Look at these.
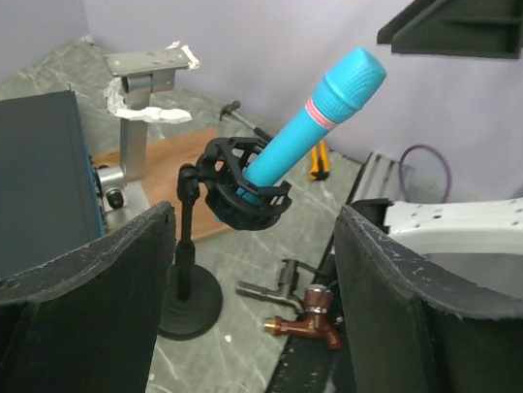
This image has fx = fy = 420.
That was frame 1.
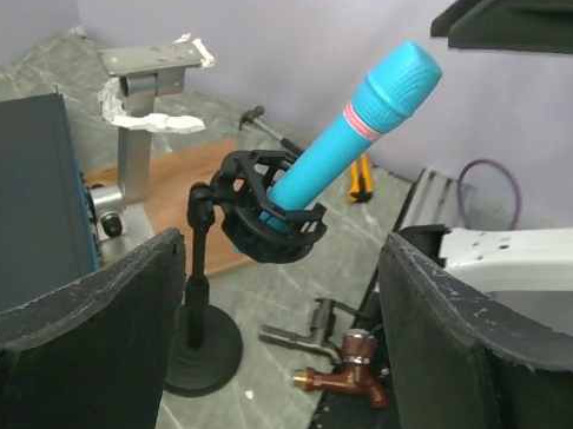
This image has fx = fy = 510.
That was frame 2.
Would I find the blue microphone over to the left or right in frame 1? right
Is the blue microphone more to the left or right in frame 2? right
